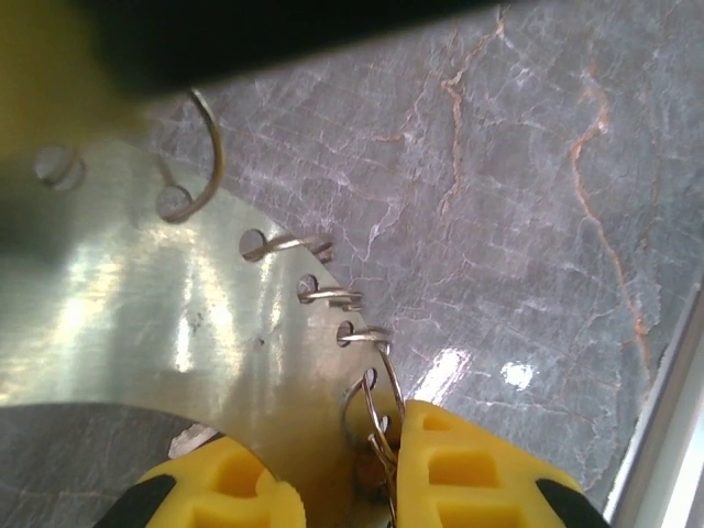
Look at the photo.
| nearer of the spot at pixel (32, 385) and the spot at pixel (548, 240) | The spot at pixel (32, 385). |
| extra camera distance the spot at pixel (448, 54) compared to the spot at pixel (34, 457) | 8 centimetres. |
| measured depth of the spot at pixel (319, 473) | 7 centimetres. |
| the spot at pixel (331, 429) depth from viewpoint | 7 centimetres. |
| viewer distance to the spot at pixel (266, 284) | 6 centimetres. |
